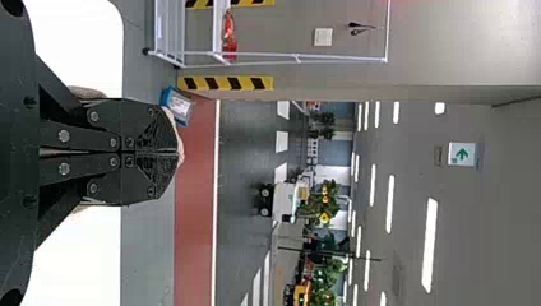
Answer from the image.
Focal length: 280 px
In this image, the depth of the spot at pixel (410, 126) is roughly 498.7 centimetres.
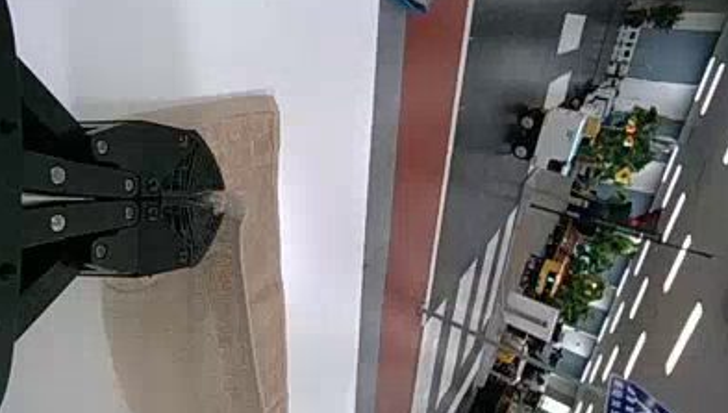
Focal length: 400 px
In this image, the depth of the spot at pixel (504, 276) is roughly 731.2 centimetres.
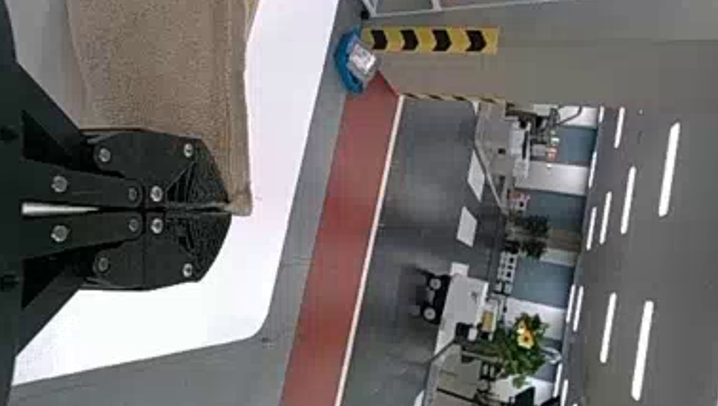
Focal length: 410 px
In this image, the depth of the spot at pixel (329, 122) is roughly 229.4 centimetres.
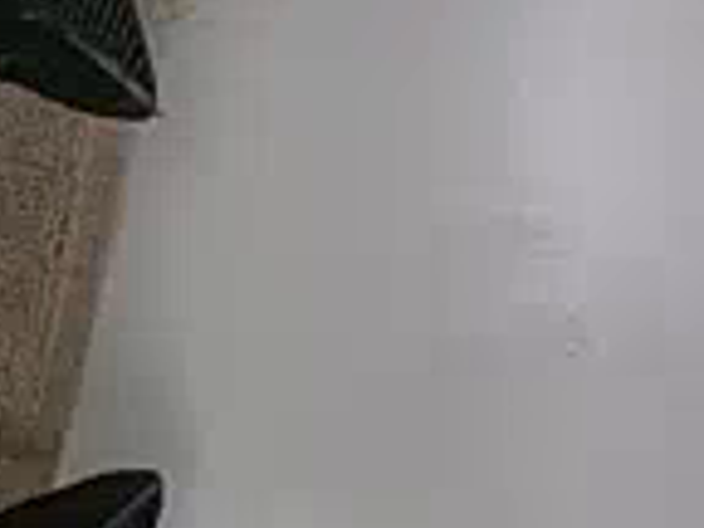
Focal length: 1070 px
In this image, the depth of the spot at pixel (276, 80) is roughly 28.3 centimetres.
